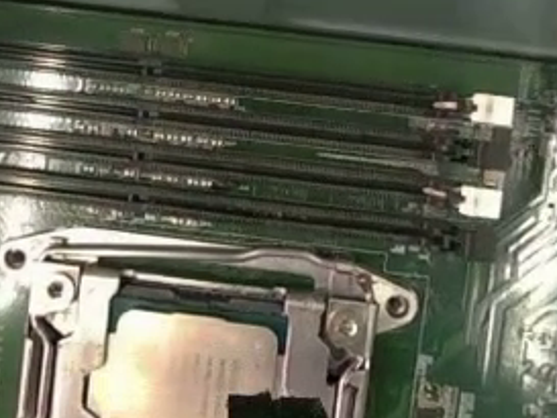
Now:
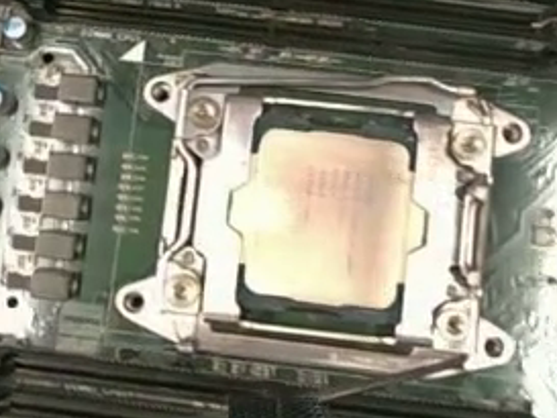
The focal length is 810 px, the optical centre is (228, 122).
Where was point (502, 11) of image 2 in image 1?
[390, 171]
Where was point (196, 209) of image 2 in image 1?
[52, 389]
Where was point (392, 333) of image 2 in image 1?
out of view
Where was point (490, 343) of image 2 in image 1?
out of view
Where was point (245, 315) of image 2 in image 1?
out of view
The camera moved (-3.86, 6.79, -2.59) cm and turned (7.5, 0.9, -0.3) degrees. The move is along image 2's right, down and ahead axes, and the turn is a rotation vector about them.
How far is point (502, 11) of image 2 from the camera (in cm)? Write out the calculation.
Match in image 1: (390, 171)
Lens distortion: small
Without the rotation = (390, 171) rotated by (-7.5, -0.9, 0.3) degrees = (379, 279)
Disparity in y = 279 − 11 = 268 px
Pixels from centre = 279 − 122 = 157 px
Depth = (focal length × move down − pixels from centre × move ahead) / disparity = (810 × 6.79 − 157 × (-2.59)) / 268 = (5499.9 − (-406.63)) / 268 = 5906.53 / 268 = 22.0 cm
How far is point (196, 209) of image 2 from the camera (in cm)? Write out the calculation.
Match in image 1: (52, 389)
Lens distortion: small
Without the rotation = (52, 389) rotated by (-7.5, -0.9, 0.3) degrees = (27, 513)
Disparity in y = 513 − 209 = 304 px
Pixels from centre = 513 − 122 = 391 px
Depth = (focal length × move down − pixels from centre × move ahead) / disparity = (810 × 6.79 − 391 × (-2.59)) / 304 = (5499.9 − (-1012.69)) / 304 = 6512.59 / 304 = 21.4 cm
